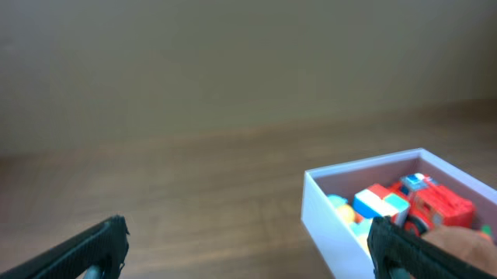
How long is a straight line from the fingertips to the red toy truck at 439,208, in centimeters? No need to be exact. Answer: 31
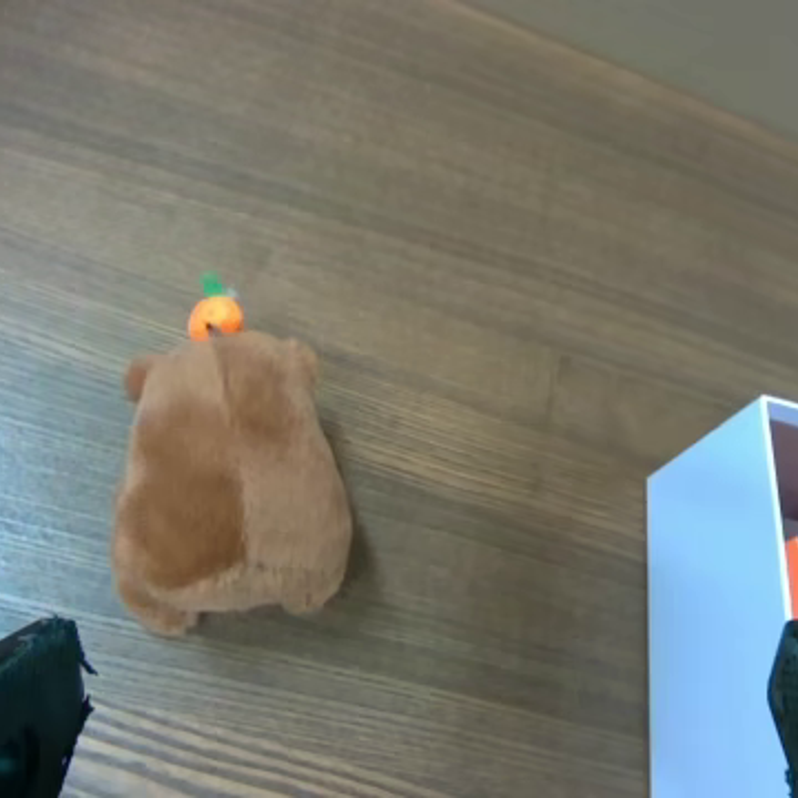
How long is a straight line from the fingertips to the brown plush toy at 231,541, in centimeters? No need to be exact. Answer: 14
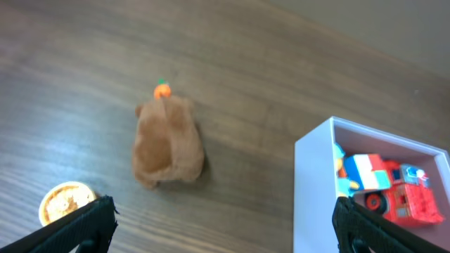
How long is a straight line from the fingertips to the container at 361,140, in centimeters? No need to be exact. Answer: 30
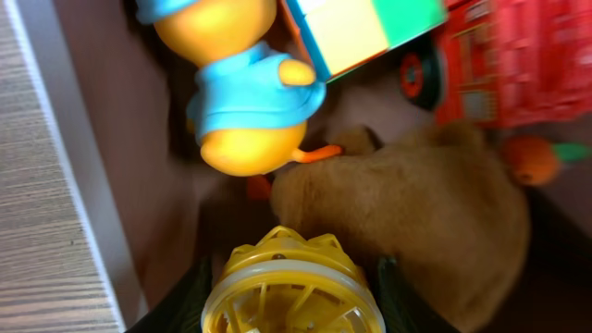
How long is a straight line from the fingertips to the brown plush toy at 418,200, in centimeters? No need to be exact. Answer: 5
